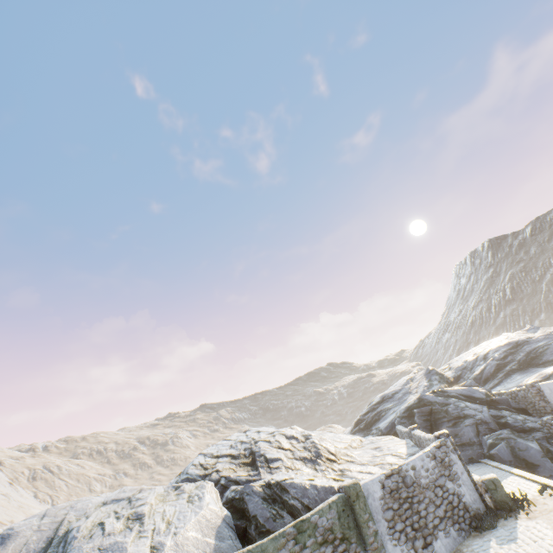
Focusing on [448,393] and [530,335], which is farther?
[530,335]

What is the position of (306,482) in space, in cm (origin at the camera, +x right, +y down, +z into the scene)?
(131, 906, 1216)

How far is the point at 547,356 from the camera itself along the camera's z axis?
2642 cm

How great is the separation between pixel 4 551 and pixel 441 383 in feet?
106

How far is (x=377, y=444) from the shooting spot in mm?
20594

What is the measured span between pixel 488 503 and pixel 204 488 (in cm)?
1279

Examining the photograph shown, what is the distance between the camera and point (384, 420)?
28.0 metres

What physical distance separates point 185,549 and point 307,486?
5171 millimetres

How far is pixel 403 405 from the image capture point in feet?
88.6

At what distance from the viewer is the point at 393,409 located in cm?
2805

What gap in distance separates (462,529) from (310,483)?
600cm

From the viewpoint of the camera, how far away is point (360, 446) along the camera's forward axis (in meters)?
22.9

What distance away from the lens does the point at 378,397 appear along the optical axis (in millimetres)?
33250

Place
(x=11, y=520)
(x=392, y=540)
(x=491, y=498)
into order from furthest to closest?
1. (x=11, y=520)
2. (x=491, y=498)
3. (x=392, y=540)

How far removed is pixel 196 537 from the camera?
991 cm

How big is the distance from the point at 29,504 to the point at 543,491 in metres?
67.7

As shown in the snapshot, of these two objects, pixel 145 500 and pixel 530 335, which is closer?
pixel 145 500

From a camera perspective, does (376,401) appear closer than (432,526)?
No

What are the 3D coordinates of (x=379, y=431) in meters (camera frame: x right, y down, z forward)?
(9.59, 14.40, 25.67)

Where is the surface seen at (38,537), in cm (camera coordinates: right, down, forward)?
(-922, 1013, 1071)

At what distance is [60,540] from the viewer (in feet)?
33.6

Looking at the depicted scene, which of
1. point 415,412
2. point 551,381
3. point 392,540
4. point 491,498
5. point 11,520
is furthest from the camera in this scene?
point 11,520

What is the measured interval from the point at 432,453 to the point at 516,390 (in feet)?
44.6
